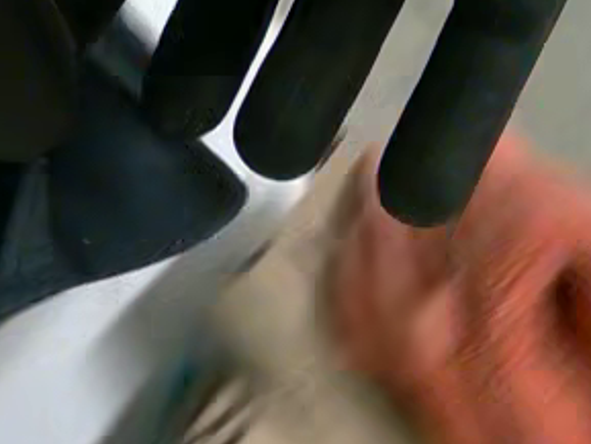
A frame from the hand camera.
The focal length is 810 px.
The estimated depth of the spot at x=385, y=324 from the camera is 227 millimetres.
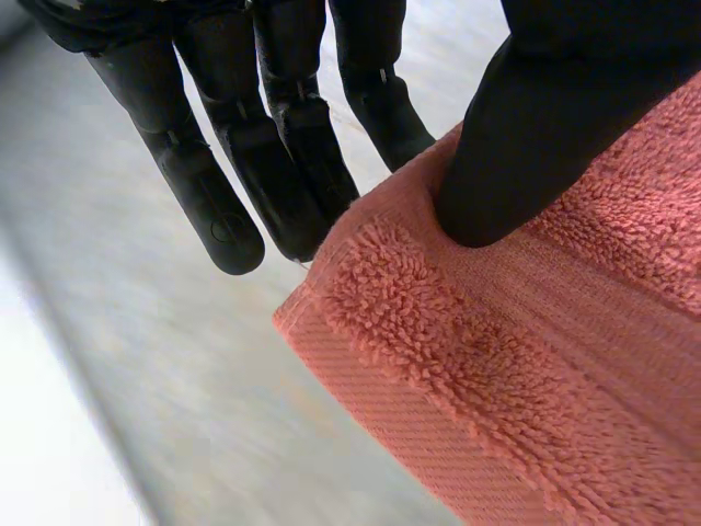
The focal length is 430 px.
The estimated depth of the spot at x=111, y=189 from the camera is 781 millimetres.
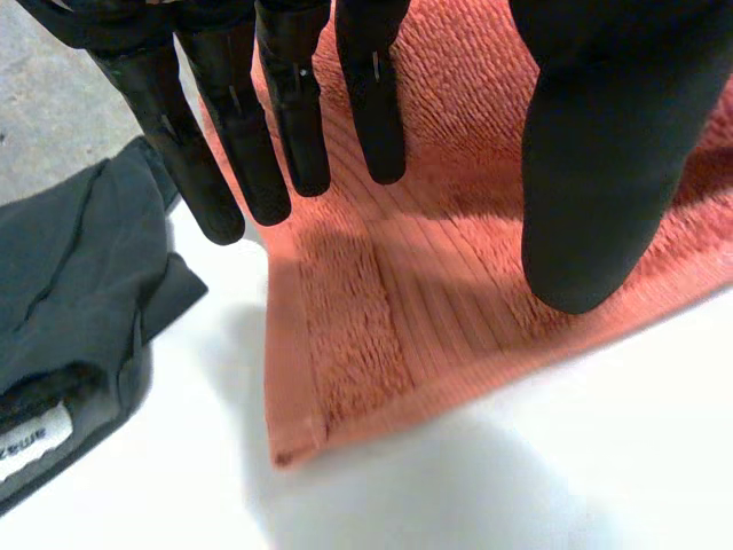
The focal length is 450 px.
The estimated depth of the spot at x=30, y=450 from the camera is 160 millimetres.
